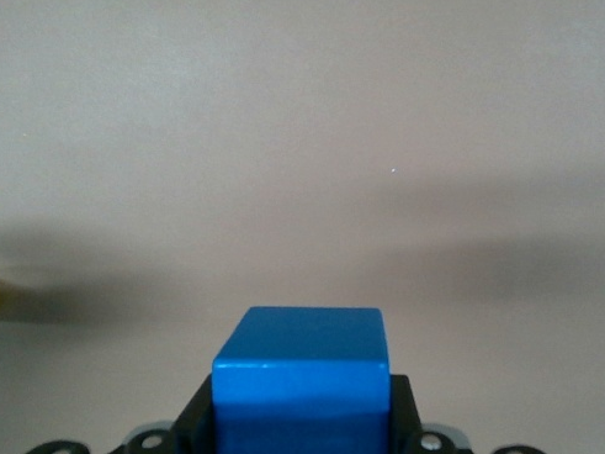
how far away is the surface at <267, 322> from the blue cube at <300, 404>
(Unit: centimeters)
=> 3.3 cm.
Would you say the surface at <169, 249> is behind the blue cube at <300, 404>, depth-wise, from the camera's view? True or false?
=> True.
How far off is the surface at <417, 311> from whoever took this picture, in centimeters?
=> 44.7 cm.
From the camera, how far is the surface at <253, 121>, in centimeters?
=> 42.5 cm.
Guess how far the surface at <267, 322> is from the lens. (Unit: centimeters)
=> 15.8 cm.
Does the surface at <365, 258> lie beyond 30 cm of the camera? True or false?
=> True.
